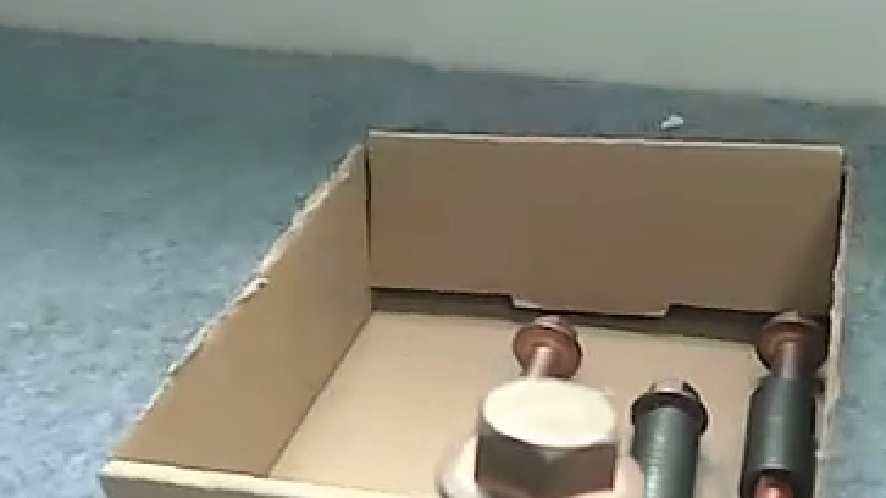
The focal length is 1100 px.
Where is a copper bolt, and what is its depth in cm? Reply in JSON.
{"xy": [547, 347], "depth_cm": 31.6}
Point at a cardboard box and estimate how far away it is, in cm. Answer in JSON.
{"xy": [308, 416], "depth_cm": 32.3}
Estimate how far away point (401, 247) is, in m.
0.36
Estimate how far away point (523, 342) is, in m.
0.32
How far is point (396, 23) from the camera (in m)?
0.52
